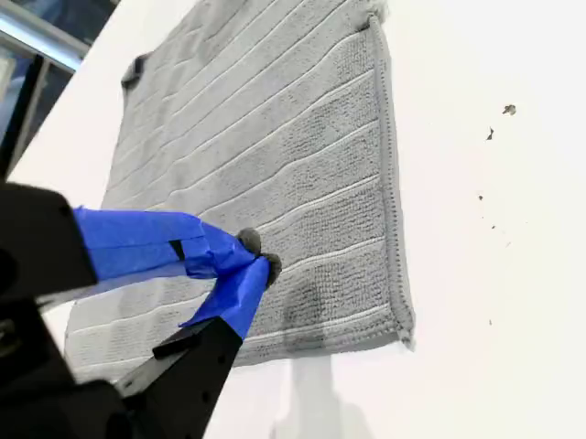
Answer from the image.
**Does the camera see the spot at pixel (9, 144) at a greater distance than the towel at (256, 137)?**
Yes

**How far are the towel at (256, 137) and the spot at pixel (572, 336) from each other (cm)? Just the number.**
17.6

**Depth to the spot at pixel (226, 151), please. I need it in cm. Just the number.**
25.1

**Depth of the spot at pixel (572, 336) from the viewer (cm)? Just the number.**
10.1

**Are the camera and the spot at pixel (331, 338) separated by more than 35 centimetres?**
No

